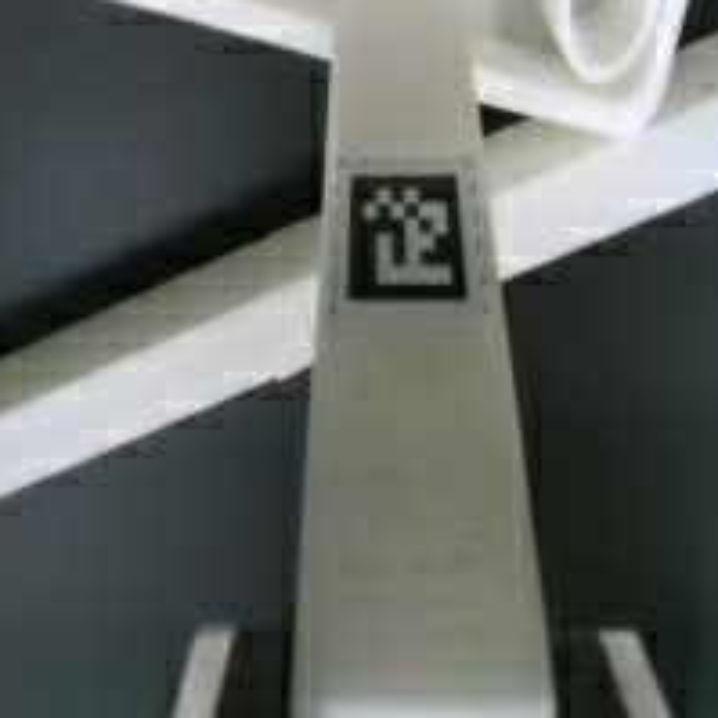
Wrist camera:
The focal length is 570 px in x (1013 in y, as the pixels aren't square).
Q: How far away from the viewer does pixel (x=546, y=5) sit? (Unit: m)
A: 0.203 m
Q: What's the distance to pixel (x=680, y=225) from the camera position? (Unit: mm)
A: 241 mm
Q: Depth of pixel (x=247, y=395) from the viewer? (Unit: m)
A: 0.264 m
